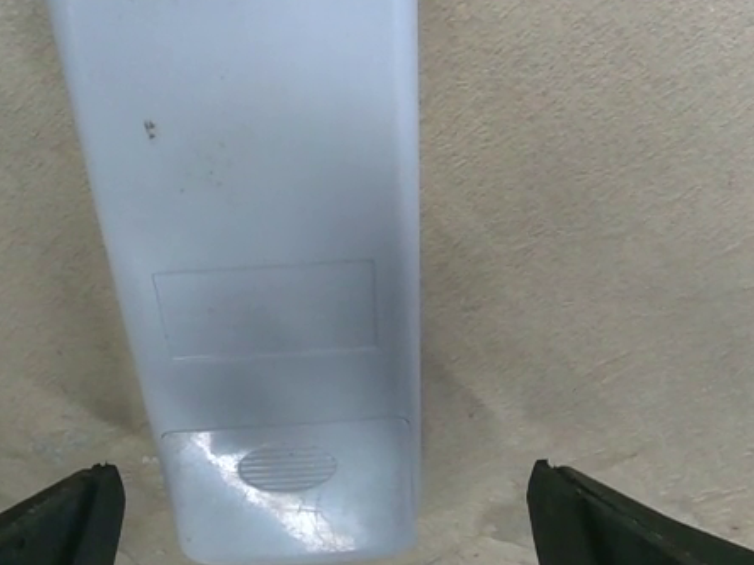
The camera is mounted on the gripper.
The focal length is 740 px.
Question: how long the blank rectangle is (mm)? Digits only.
Answer: 37

